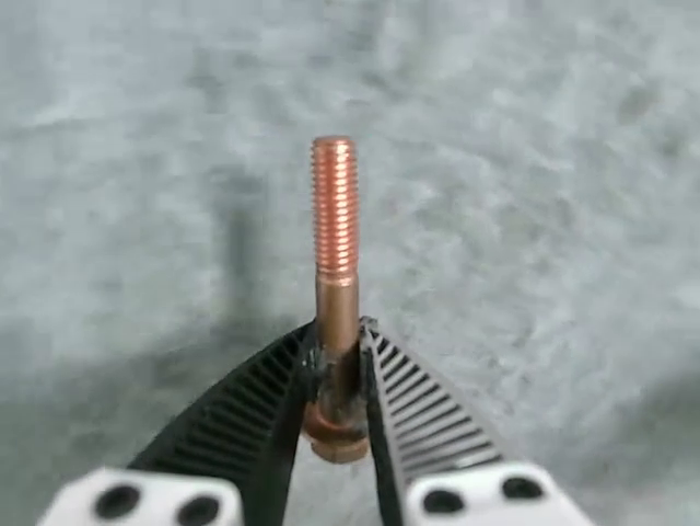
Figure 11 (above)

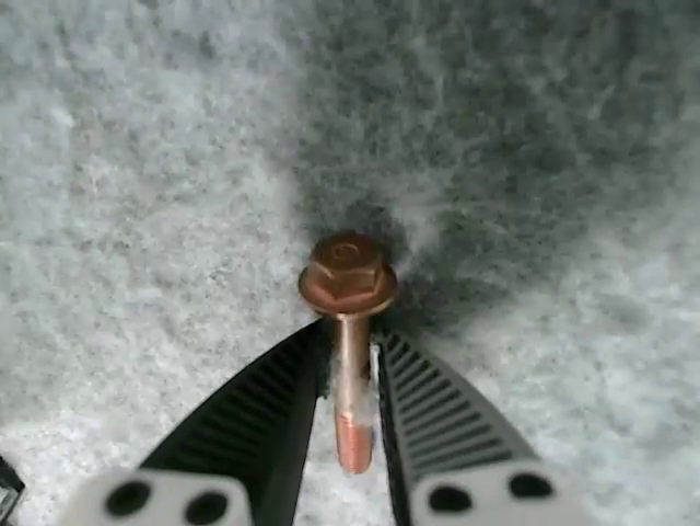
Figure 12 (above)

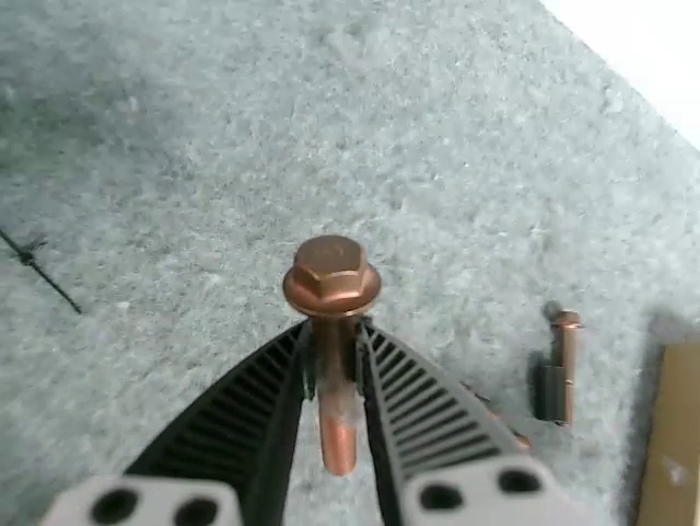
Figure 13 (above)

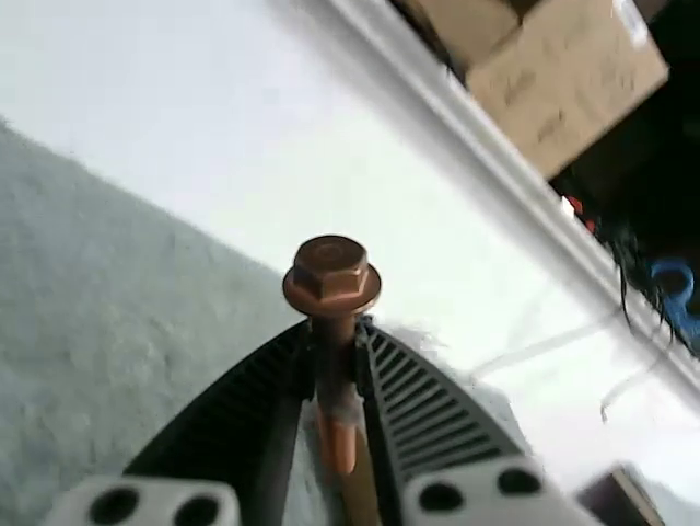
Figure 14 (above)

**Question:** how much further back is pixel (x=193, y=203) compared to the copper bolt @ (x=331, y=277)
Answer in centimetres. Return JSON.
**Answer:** {"result_cm": 34.2}

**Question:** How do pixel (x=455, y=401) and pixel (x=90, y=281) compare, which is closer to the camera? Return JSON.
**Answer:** {"result": "pixel (x=455, y=401)"}

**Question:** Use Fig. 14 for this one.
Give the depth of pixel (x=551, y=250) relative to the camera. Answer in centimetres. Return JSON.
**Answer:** {"result_cm": 63.2}

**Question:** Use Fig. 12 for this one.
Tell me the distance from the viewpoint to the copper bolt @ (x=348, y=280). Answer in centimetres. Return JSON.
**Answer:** {"result_cm": 10.1}

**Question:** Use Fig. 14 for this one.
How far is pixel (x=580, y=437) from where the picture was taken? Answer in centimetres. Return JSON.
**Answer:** {"result_cm": 101.0}

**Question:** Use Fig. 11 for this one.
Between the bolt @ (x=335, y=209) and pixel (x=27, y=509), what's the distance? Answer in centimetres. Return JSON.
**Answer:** {"result_cm": 18.0}

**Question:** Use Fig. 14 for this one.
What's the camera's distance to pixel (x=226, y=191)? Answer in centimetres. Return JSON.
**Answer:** {"result_cm": 45.5}

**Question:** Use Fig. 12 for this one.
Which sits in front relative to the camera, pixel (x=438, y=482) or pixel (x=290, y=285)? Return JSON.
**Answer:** {"result": "pixel (x=438, y=482)"}

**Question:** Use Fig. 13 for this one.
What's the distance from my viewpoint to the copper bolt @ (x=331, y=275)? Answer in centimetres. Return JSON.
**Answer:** {"result_cm": 11.0}

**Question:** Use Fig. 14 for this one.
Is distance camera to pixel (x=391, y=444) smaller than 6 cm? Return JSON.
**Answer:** {"result": false}

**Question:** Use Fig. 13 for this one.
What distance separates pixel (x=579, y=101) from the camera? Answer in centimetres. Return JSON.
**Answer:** {"result_cm": 39.4}

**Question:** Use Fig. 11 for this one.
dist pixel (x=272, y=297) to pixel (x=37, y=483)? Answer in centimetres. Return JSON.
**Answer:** {"result_cm": 11.9}

